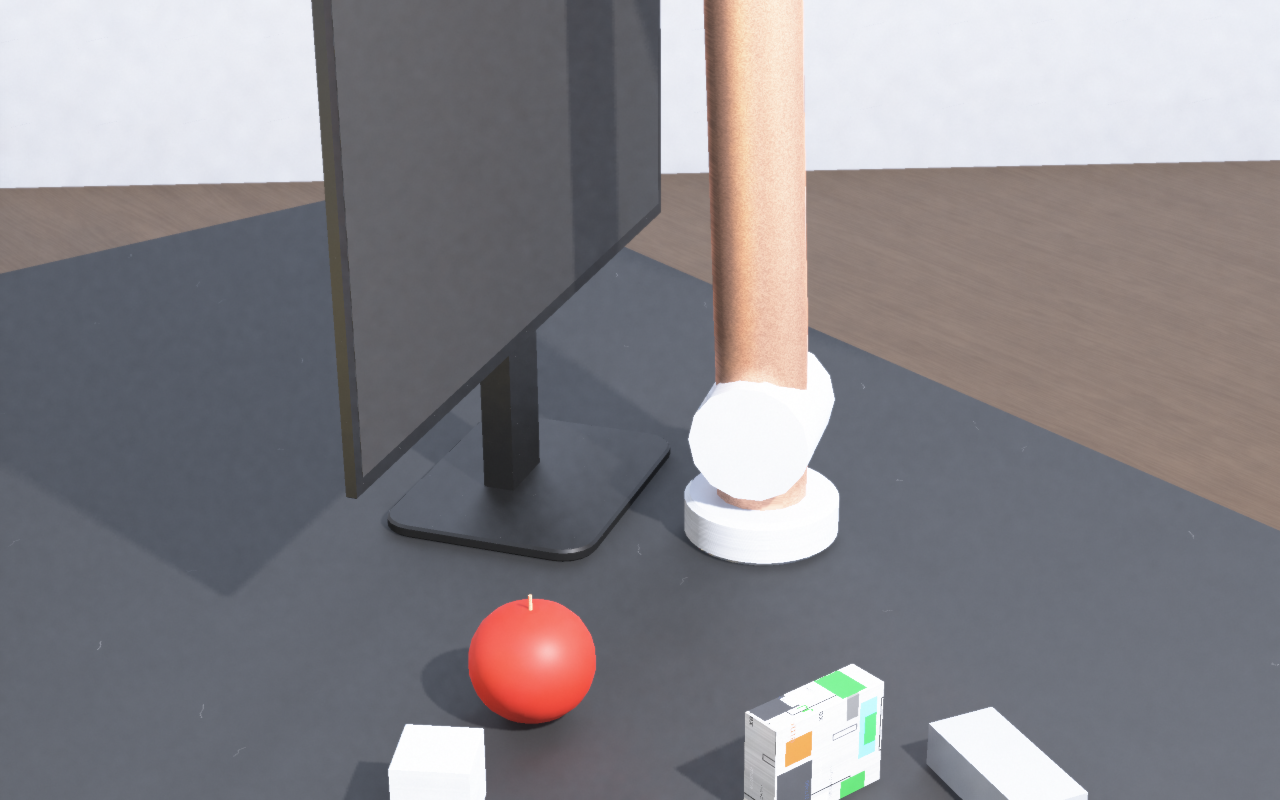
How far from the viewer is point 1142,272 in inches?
152.80

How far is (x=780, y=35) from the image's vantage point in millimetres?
1402

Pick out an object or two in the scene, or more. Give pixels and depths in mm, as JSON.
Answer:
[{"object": "box", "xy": [816, 739], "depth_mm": 1228}, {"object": "monitor", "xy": [483, 247], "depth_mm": 1481}]

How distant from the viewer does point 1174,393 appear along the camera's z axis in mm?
3367

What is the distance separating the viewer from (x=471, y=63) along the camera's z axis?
1.418 metres

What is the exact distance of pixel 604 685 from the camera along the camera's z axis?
1.383m

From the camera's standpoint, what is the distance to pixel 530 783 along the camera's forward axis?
127.9cm

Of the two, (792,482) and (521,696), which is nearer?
(521,696)

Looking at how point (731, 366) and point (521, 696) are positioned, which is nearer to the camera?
point (521, 696)

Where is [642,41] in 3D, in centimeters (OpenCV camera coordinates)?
(0.2, -30.2, 174.9)

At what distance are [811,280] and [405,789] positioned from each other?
2.713 metres

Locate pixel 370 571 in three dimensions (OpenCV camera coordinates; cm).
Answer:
(-19.9, 12.6, 153.0)

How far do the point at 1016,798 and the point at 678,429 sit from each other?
613 mm

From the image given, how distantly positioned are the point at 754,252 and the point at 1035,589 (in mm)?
319

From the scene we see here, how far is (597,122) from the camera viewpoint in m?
1.670

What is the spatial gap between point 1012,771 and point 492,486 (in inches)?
21.41

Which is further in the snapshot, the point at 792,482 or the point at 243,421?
the point at 243,421

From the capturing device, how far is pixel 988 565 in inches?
60.34
